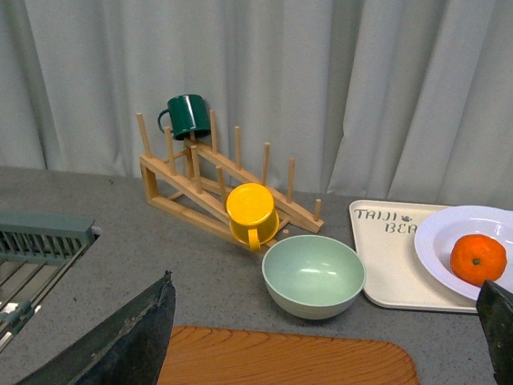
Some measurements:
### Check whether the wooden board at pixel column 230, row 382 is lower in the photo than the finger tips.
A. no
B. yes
B

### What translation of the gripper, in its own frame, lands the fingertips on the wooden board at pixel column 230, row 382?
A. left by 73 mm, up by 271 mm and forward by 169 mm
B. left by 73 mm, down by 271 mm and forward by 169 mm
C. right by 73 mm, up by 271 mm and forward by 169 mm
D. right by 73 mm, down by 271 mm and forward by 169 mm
B

